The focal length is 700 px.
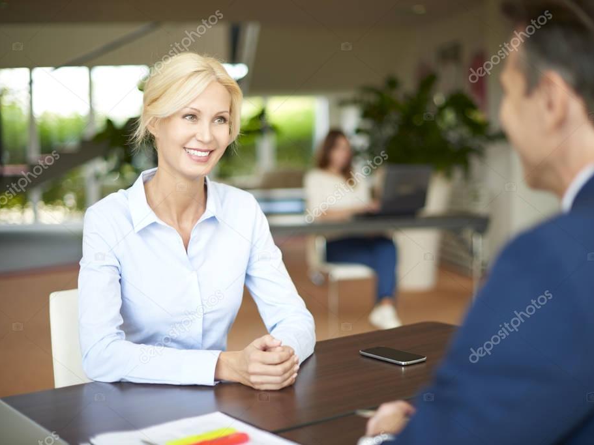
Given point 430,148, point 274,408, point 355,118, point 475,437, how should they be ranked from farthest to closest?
point 355,118 > point 430,148 > point 274,408 > point 475,437

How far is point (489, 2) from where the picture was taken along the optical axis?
255 inches

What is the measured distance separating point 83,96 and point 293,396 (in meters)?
7.52

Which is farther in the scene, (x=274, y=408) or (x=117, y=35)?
(x=117, y=35)

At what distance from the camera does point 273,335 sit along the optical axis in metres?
1.69

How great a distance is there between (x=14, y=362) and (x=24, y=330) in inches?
32.1

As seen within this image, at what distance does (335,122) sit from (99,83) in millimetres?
5053

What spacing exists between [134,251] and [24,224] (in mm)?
8248

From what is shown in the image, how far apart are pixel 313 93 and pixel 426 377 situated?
34.0ft

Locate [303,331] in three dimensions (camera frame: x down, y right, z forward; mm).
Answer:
(260, 16, 1656)

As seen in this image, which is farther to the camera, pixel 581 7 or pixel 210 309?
pixel 210 309

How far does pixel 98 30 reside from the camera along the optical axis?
6.80m

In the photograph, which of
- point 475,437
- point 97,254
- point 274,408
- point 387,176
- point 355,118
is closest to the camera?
point 475,437

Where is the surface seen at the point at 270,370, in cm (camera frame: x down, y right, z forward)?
(29, -5, 136)

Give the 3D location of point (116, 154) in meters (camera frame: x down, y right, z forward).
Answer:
(-0.59, -1.57, 6.10)

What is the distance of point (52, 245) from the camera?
352 inches

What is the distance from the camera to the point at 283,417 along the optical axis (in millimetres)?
1187

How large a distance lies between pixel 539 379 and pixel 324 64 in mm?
10493

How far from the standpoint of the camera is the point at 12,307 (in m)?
5.62

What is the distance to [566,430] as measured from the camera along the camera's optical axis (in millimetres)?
695

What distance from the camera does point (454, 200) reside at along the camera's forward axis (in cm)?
742

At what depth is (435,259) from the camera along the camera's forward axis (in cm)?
639

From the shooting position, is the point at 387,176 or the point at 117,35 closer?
the point at 387,176
